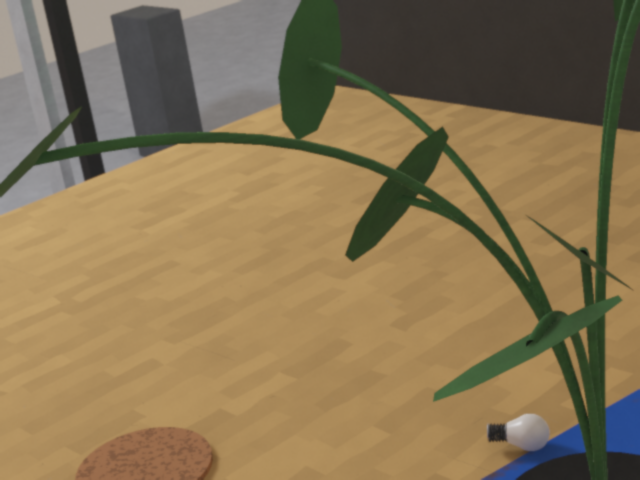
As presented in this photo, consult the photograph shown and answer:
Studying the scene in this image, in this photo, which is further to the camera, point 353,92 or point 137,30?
point 137,30

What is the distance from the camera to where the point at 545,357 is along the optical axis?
828mm

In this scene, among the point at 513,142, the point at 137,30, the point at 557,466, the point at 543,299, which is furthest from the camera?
the point at 137,30

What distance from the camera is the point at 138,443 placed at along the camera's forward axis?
79.2 centimetres

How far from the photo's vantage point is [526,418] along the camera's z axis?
720mm

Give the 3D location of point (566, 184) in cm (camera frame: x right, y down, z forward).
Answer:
(22.9, -5.1, 111.3)

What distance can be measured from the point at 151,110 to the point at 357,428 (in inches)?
122.43

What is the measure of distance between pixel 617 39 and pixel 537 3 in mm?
808

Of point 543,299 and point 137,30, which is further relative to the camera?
point 137,30

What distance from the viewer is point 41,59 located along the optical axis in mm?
3064

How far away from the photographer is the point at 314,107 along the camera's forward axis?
0.619 meters

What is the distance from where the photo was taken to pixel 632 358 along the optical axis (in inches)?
31.90

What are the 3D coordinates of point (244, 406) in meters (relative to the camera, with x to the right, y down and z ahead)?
(-0.052, 0.115, 0.825)

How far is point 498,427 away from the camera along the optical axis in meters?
0.727

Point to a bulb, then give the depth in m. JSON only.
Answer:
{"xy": [521, 432], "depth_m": 0.717}

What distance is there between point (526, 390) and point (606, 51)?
52.8 cm

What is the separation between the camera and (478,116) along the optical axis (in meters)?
1.333

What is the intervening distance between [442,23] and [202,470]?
2.456 ft
